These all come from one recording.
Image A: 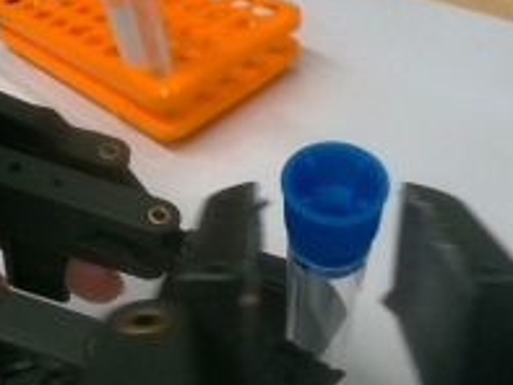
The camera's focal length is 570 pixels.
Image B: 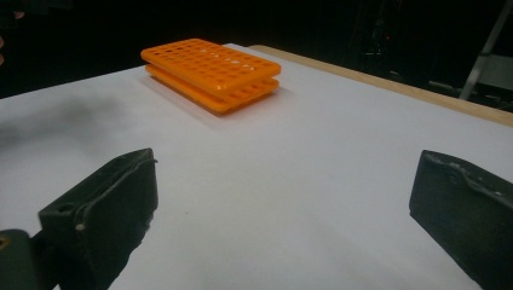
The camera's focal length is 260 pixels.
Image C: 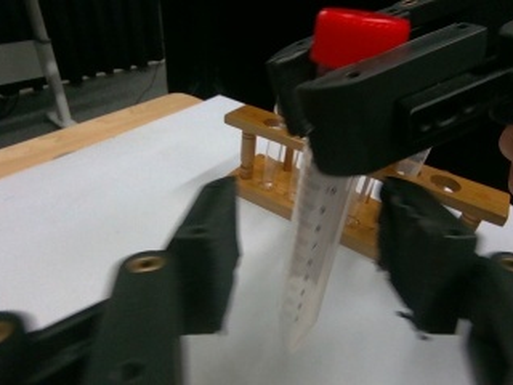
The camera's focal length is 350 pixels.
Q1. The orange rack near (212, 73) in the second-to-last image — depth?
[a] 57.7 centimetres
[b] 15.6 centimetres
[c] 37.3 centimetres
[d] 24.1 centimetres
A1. [c]

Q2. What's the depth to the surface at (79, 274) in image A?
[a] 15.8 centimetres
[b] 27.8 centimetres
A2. [a]

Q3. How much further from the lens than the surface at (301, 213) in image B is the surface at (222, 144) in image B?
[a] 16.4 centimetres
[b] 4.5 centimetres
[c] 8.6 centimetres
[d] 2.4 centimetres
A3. [c]

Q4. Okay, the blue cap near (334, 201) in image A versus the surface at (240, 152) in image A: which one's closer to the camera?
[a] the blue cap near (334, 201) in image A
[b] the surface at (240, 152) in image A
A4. [a]

